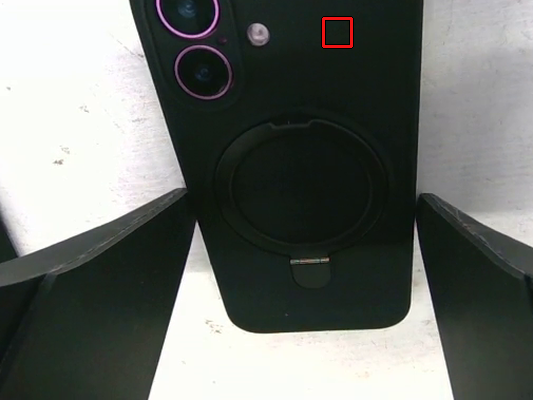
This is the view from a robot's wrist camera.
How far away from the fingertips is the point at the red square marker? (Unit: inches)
2.5 in
